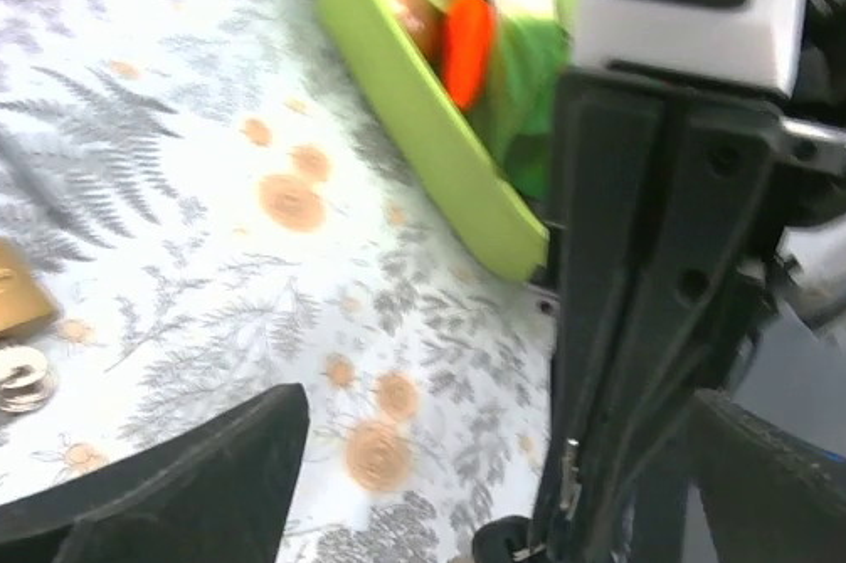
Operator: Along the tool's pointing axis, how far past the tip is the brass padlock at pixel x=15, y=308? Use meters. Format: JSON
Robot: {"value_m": 0.100}
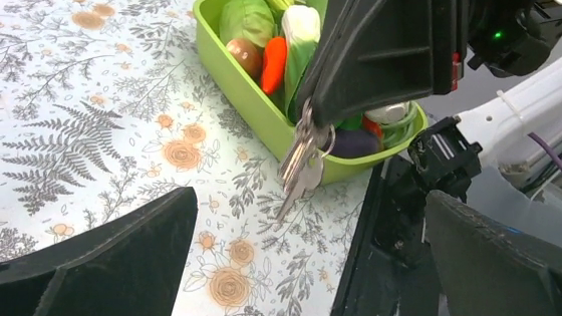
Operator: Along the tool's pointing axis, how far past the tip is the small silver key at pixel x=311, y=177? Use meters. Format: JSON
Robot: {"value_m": 0.018}
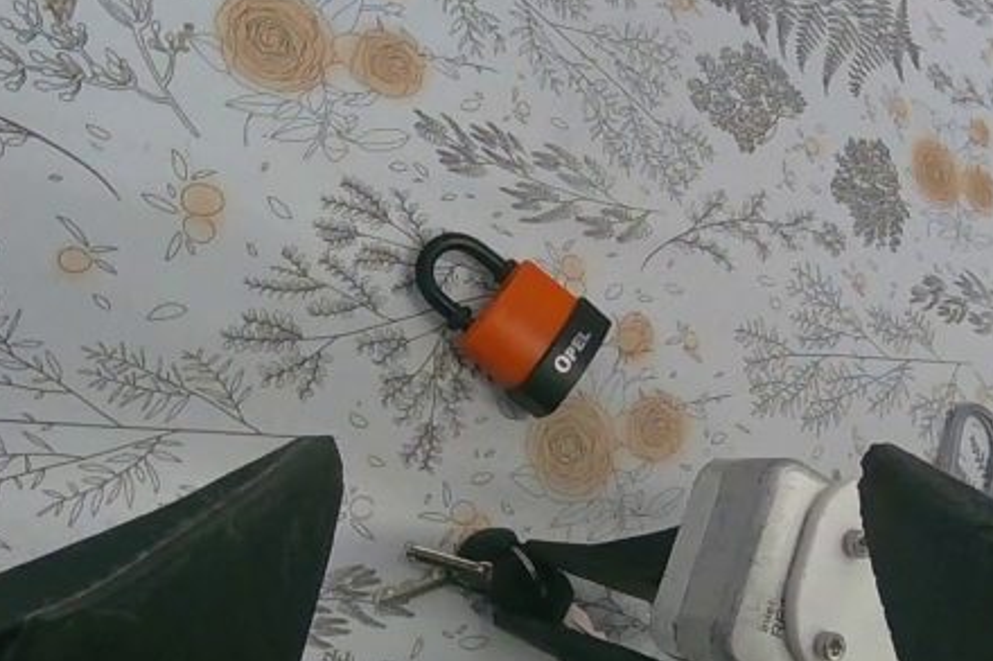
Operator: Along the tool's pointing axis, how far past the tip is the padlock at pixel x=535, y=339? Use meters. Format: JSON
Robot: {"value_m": 0.125}
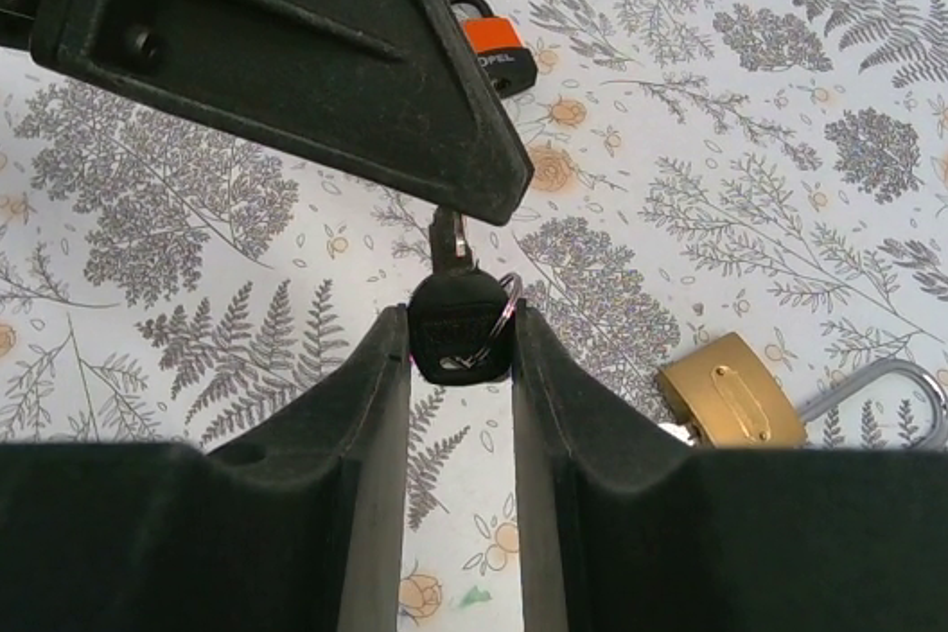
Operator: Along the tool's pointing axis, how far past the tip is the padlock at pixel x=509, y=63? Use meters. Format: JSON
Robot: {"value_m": 0.227}
